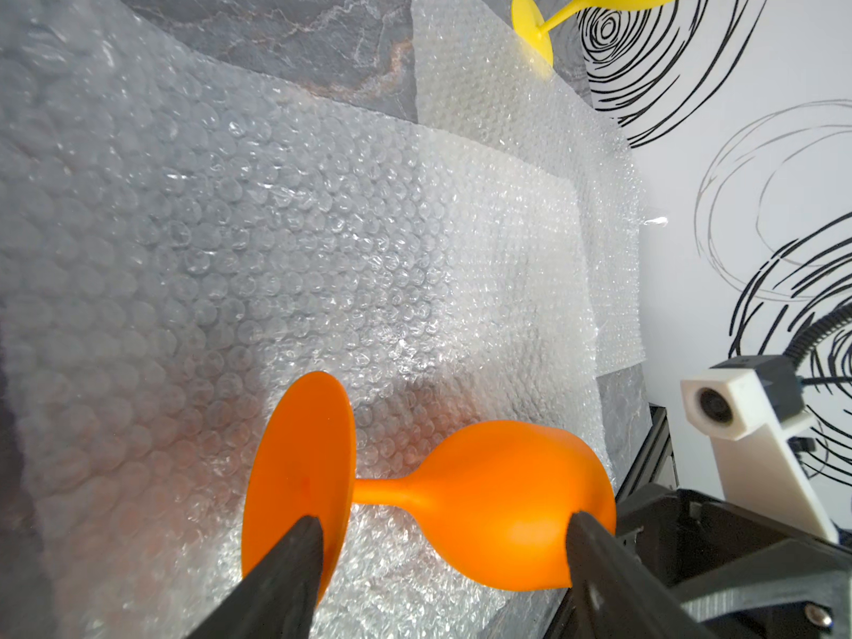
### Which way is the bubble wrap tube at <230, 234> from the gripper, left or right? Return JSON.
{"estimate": "left"}

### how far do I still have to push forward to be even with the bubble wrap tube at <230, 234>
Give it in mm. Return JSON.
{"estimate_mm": 77}

